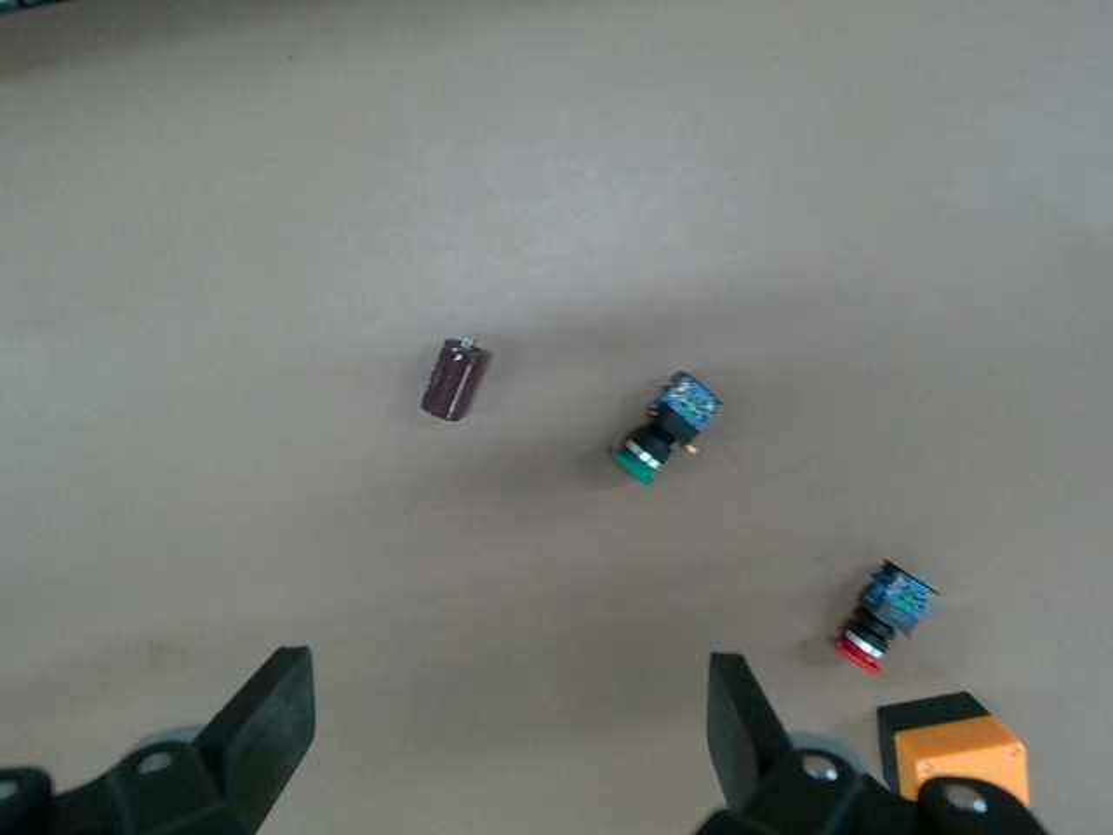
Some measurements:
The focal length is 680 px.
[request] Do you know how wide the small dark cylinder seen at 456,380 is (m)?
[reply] I'd say 0.035 m.
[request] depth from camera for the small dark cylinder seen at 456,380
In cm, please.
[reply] Its depth is about 45.9 cm.
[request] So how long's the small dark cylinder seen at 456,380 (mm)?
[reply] Roughly 59 mm.
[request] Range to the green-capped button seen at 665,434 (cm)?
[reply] Roughly 46.9 cm from the viewpoint.
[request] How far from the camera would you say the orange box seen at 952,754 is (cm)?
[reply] Its depth is about 47.6 cm.
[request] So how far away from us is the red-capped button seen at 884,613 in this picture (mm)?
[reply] Estimated at 491 mm.
